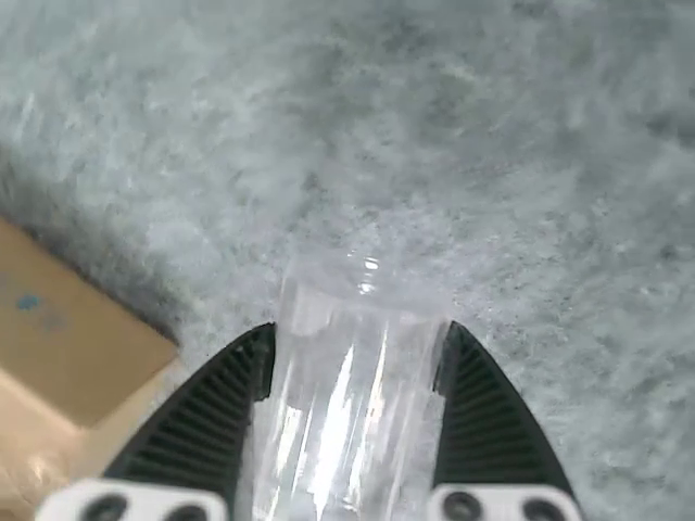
Calculate the distance from pixel (16, 50) to pixel (255, 25). Report lengths in centimeters. Answer in a sentence.
Answer: The actual distance between pixel (16, 50) and pixel (255, 25) is close to 9.8 centimetres.
Depth of pixel (16, 50) from the viewer (centimeters)? Answer in a sentence.
Answer: The camera depth at pixel (16, 50) is 18.3 centimetres.
I want the one farther from the camera, pixel (43, 290) or pixel (597, 217). Answer in a sentence.
Answer: Checking pixel (43, 290) against pixel (597, 217), the farther from the camera turns out to be pixel (43, 290).
distance camera pixel (409, 262)
Report lengths in centimeters. Answer in a sentence.
Answer: The distance from the camera to pixel (409, 262) is 17.0 centimetres.
In three-dimensional space, how far apart are pixel (201, 145) and pixel (409, 262) (centimeters)? Answer in a sentence.
Answer: The distance separating pixel (201, 145) and pixel (409, 262) is roughly 8.5 centimetres.
What's the distance to pixel (305, 194) from the camera position (centimeters)? Answer in a sentence.
Answer: In this image, the depth of pixel (305, 194) is roughly 17.2 centimetres.
